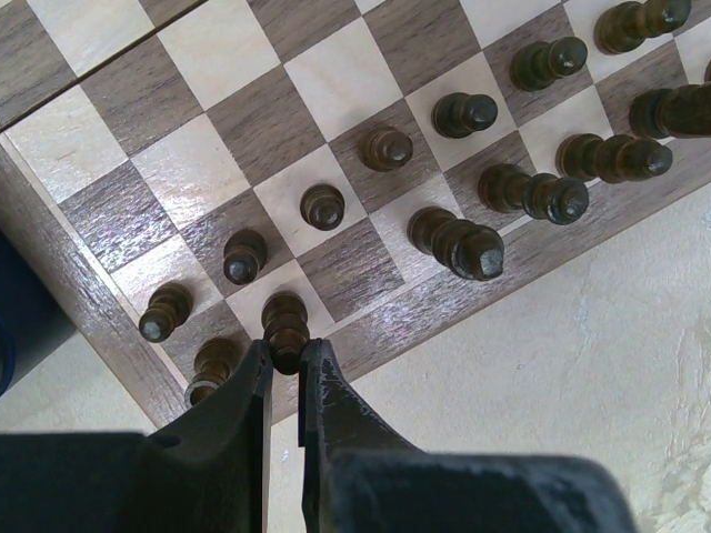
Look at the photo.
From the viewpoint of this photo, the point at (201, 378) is 0.16 meters away.
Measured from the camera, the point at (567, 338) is 0.23 meters away.
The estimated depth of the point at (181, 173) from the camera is 0.16 meters.
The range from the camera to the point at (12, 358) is 0.14 meters.
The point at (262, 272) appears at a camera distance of 0.17 meters.
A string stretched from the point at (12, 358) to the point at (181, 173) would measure 0.08 meters.
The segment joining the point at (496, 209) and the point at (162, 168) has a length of 0.12 meters.
